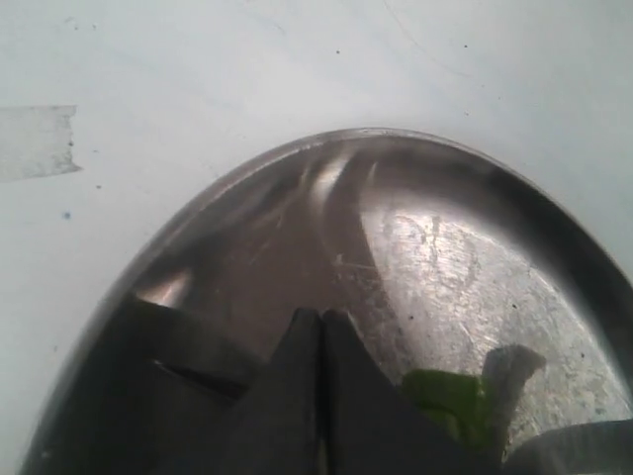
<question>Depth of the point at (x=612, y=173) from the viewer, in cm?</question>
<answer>Roughly 26 cm.</answer>
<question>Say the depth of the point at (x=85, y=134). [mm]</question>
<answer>That's 124 mm.</answer>
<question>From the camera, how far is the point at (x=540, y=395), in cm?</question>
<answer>About 17 cm from the camera.</answer>
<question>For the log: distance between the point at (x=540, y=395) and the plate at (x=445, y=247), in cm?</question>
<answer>Somewhere around 6 cm.</answer>
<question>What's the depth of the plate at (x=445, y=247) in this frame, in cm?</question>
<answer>Looks like 17 cm.</answer>
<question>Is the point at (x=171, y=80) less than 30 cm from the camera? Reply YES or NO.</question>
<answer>YES</answer>
